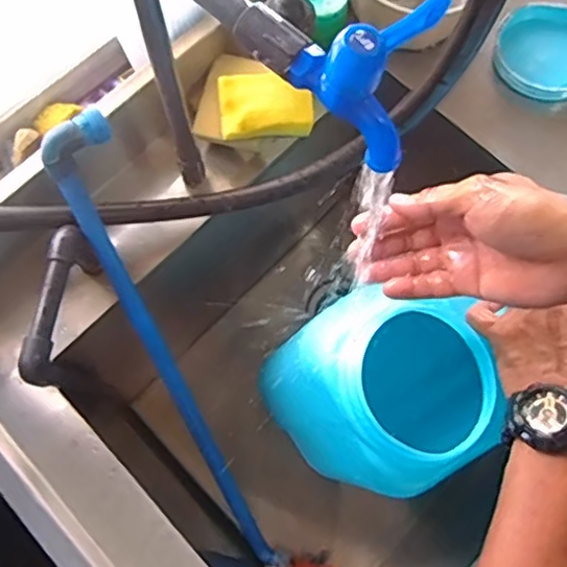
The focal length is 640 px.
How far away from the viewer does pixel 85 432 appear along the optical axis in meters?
0.637

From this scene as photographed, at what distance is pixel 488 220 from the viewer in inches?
15.77

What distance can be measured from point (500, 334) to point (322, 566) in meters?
0.522

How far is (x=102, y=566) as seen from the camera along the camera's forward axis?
60.0 centimetres

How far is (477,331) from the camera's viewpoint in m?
0.525

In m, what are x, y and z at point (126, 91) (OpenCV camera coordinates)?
(-0.159, -0.195, 0.634)

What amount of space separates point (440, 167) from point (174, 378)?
384mm

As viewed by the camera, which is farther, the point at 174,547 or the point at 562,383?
the point at 174,547

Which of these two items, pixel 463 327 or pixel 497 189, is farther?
pixel 463 327

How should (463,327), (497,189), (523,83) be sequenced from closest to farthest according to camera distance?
(497,189) < (463,327) < (523,83)

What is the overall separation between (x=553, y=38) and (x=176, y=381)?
1.981 feet

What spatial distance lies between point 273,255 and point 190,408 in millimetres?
334

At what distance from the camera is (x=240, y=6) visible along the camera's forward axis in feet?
1.189

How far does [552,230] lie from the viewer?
1.264 feet

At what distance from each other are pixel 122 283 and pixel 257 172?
0.687 ft

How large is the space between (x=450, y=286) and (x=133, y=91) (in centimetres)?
37.6

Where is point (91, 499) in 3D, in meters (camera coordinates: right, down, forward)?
(-0.182, 0.203, 0.620)

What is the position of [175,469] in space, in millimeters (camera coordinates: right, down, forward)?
(-152, 261, 926)

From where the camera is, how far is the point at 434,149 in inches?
29.08

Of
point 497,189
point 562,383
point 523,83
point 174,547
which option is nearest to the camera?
point 497,189

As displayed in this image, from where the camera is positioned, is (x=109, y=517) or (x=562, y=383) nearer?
(x=562, y=383)

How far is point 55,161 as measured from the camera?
57.6cm

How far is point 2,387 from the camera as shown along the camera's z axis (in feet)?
2.190
